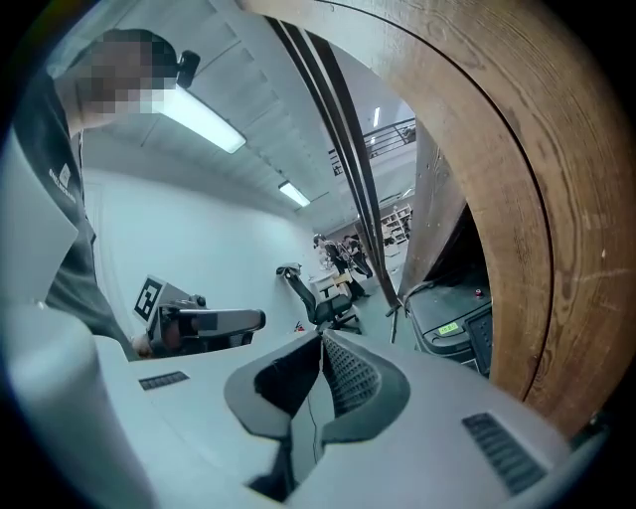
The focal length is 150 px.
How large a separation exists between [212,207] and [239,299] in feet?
3.297

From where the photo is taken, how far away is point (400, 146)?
3.188 m

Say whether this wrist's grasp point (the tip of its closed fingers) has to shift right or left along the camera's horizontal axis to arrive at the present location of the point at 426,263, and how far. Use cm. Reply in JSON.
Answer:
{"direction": "right", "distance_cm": 50.0}

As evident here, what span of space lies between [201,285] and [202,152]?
4.686ft

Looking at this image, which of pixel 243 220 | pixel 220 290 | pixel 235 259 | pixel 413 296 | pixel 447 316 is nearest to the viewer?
pixel 447 316

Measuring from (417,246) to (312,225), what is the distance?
11.876 ft

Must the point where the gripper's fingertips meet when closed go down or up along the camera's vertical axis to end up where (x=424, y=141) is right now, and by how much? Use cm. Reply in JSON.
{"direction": "up", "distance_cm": 33.4}

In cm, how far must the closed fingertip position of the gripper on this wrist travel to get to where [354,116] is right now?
64.7

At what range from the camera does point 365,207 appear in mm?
1089

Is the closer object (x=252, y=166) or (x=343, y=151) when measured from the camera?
(x=343, y=151)

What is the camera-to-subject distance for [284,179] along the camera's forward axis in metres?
2.487

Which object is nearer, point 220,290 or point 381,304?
point 220,290

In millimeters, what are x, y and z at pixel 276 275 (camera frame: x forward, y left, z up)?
(1887, 570, -268)

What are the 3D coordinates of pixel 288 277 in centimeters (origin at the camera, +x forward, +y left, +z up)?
(188.2, 41.2, -29.0)

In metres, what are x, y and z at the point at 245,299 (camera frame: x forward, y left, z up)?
(1.276, 0.692, -0.411)

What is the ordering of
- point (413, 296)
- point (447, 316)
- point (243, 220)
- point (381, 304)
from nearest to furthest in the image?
point (447, 316) → point (413, 296) → point (243, 220) → point (381, 304)

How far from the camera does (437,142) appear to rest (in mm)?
237

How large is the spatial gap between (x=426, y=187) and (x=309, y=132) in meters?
1.991

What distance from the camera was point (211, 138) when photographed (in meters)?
0.818

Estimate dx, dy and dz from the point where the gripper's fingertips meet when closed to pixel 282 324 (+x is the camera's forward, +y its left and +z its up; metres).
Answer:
(1.451, 0.418, -0.717)

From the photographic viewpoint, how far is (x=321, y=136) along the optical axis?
1833 millimetres

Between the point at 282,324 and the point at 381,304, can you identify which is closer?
the point at 282,324

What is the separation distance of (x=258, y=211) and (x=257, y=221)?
0.241 meters

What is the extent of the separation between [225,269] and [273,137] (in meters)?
1.635

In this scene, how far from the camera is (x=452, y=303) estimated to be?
47.5 centimetres

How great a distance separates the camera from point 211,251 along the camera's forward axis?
1.149m

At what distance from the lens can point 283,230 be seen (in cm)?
268.8
